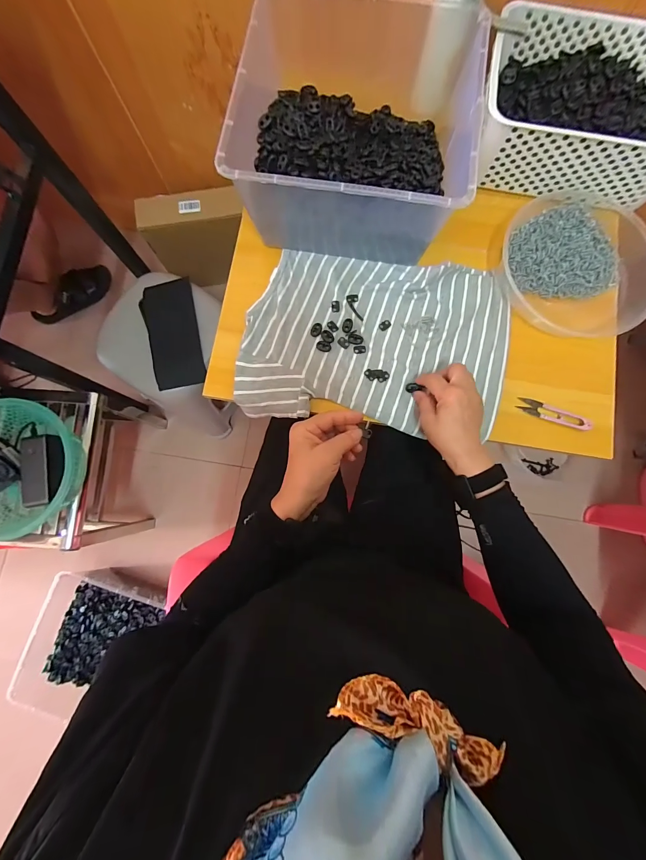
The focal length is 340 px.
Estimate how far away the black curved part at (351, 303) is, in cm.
51.3
